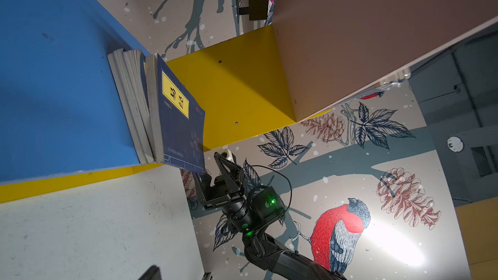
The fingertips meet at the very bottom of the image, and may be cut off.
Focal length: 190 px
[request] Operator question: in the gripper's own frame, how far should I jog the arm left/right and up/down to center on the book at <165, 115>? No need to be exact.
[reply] left 3 in, up 1 in
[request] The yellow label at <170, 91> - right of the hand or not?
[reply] nope
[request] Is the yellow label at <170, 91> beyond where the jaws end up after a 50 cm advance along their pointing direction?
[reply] nope
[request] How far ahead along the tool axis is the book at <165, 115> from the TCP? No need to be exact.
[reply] 7 in
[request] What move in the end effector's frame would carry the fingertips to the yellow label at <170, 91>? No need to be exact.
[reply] left 3 in, up 2 in, forward 9 in
